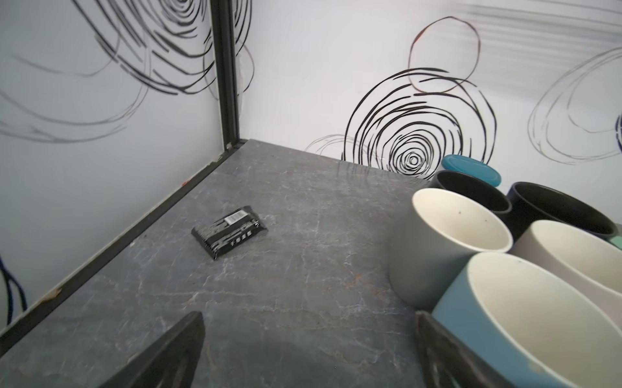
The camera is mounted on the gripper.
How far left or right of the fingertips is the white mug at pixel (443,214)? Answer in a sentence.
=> With respect to the gripper tips, the lateral displacement of the white mug at pixel (443,214) is 145 millimetres to the right.
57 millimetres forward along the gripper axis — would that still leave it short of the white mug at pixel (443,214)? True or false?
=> true
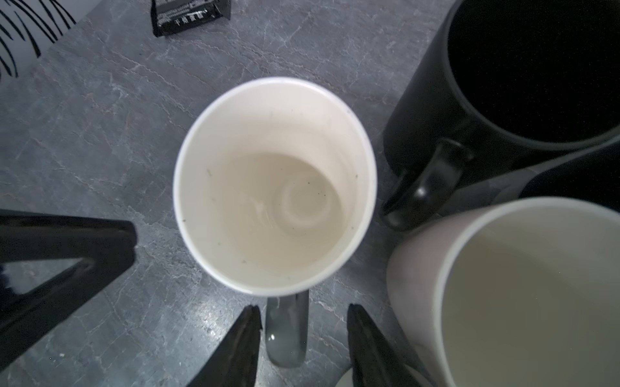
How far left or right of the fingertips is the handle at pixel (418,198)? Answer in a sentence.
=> With respect to the gripper tips, the lateral displacement of the handle at pixel (418,198) is 58 millimetres to the right.
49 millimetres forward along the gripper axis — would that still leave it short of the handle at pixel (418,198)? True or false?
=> false
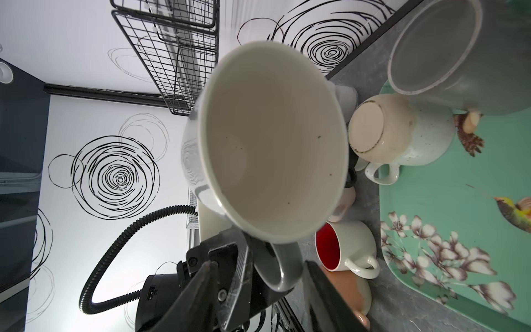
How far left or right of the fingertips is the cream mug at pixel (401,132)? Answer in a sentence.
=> With respect to the gripper tips, the lateral displacement of the cream mug at pixel (401,132) is 170 millimetres to the right.
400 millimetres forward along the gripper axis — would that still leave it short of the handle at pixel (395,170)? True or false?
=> false
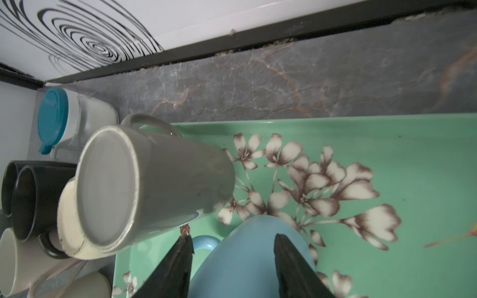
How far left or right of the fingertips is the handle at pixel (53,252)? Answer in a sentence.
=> With respect to the gripper tips, the lateral displacement of the handle at pixel (53,252) is 224 millimetres to the left.
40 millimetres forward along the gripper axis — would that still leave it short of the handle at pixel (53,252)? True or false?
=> true
